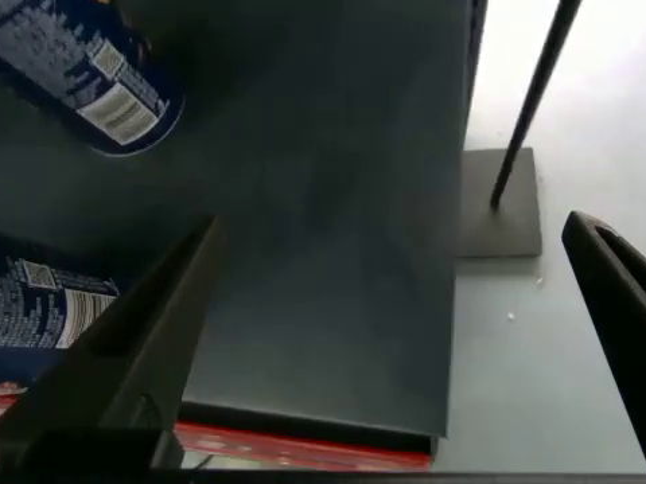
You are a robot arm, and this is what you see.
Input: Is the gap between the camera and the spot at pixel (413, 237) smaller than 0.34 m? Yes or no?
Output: yes
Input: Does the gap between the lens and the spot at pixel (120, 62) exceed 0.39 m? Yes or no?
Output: no
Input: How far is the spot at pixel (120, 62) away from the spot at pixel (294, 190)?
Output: 0.104 m
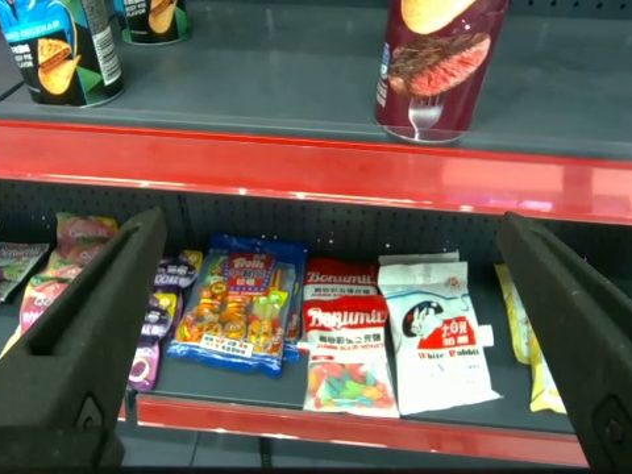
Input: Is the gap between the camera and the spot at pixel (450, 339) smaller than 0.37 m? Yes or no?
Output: no
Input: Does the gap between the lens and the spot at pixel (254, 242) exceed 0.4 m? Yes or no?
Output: yes
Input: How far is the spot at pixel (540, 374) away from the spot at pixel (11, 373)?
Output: 0.661 m
